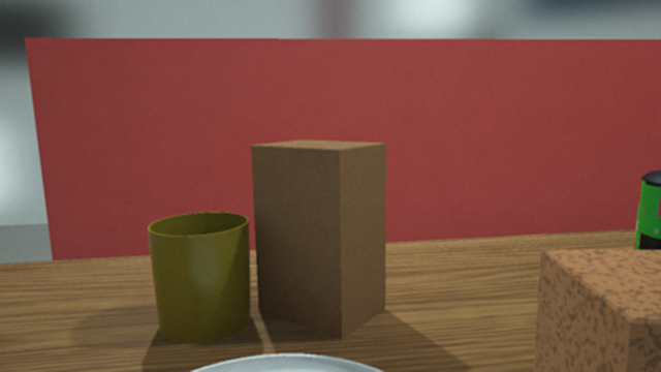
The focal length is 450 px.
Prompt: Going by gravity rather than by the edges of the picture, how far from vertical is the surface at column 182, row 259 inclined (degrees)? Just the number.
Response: 1

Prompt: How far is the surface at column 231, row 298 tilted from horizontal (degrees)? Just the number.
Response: 88

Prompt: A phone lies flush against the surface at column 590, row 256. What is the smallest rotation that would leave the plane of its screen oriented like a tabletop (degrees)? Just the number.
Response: 0

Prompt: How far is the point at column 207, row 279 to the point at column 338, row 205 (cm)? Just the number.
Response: 11

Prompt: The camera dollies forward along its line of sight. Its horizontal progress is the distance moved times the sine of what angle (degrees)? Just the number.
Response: 80

